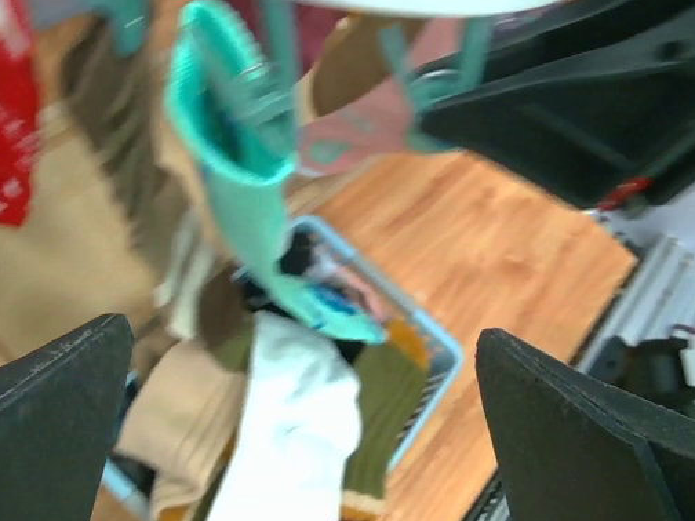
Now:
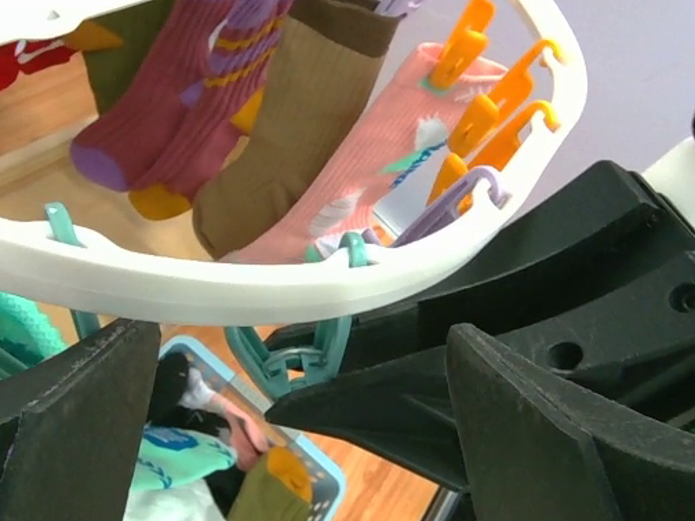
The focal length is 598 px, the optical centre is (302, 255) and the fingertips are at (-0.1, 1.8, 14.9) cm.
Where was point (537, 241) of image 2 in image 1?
out of view
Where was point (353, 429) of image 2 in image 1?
[490, 143]
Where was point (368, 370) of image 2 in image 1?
[506, 79]
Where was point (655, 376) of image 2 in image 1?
out of view
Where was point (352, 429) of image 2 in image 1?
[489, 143]
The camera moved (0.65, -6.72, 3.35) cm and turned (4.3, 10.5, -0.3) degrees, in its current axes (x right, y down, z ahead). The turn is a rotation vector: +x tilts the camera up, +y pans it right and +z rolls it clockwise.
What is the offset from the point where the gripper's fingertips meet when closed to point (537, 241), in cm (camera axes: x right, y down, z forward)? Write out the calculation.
Same point in image 1: out of view, so can't triangulate
Depth by eye ~ 17.8 cm
Right of the camera = (x - centre x) * depth / focal length = (537 - 302) * 17.8 / 598 = 7.0 cm
Down from the camera = (y - centre y) * depth / focal length = (241 - 255) * 17.8 / 598 = -0.4 cm
Offset = (right, down, depth) - fingertips = (7.0, -0.4, 17.8) - (-0.1, 1.8, 14.9) = (7.1, -2.2, 2.9) cm
Between the fingers? no
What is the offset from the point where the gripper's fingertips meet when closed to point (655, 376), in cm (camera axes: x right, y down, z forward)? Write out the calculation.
Same point in image 1: out of view, so can't triangulate
Depth by eye ~ 15.4 cm
Right of the camera = (x - centre x) * depth / focal length = (655 - 302) * 15.4 / 598 = 9.1 cm
Down from the camera = (y - centre y) * depth / focal length = (376 - 255) * 15.4 / 598 = 3.1 cm
Offset = (right, down, depth) - fingertips = (9.1, 3.1, 15.4) - (-0.1, 1.8, 14.9) = (9.2, 1.3, 0.5) cm
Between the fingers? no
